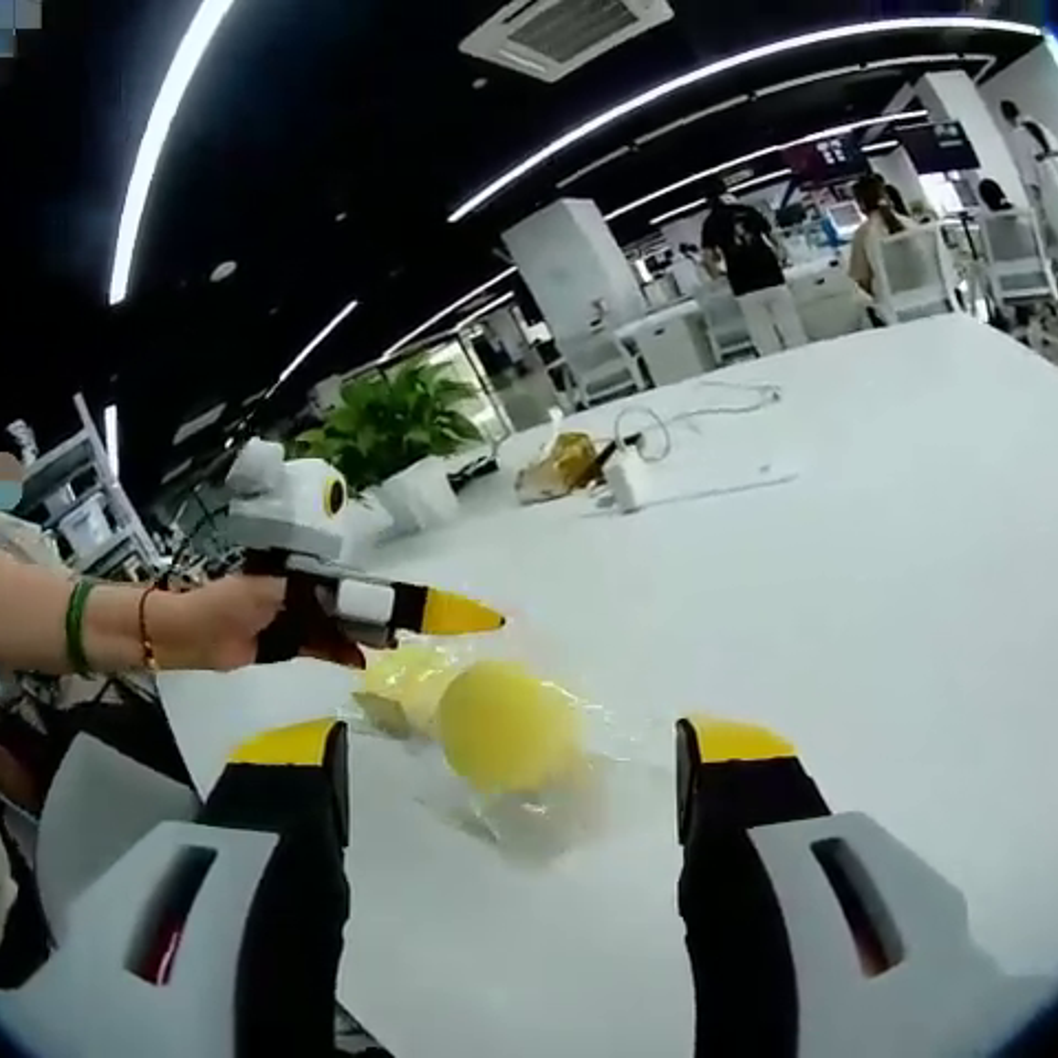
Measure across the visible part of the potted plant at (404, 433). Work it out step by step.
Physical size: about 28.6 cm
Edges: (362, 492), (446, 378)
Apparent size = sqrt((446 - 362)^2 + (492 - 378)^2) = 142 px
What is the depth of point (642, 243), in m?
5.13
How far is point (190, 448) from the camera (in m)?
4.99
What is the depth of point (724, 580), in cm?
35.8
